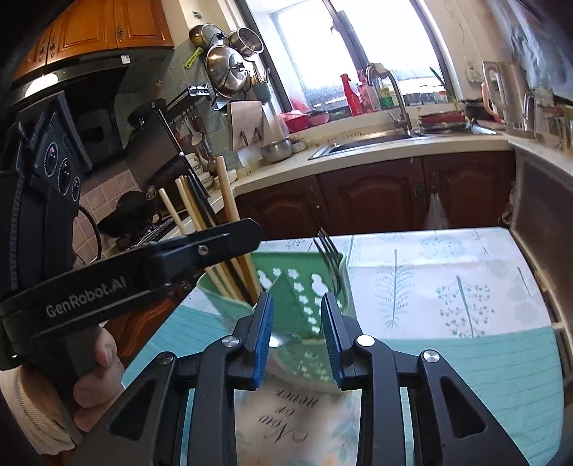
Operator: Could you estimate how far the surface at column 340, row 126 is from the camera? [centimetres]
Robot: approximately 109.3 centimetres
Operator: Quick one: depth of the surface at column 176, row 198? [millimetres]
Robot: approximately 862 millimetres
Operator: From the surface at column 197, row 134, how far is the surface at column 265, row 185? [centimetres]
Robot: approximately 51.0 centimetres
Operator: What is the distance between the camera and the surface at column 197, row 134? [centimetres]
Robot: approximately 91.1 centimetres
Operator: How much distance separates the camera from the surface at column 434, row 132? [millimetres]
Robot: approximately 645 millimetres
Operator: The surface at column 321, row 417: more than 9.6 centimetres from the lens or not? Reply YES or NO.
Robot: YES
